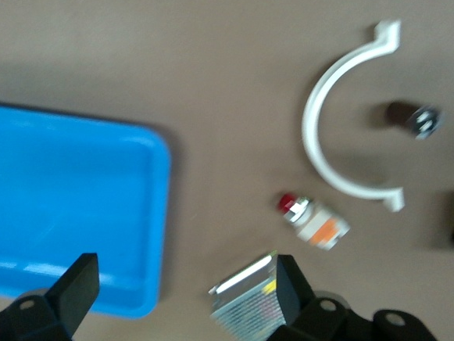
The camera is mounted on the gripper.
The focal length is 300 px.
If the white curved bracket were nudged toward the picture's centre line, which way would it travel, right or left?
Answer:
left
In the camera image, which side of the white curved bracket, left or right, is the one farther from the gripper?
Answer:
right
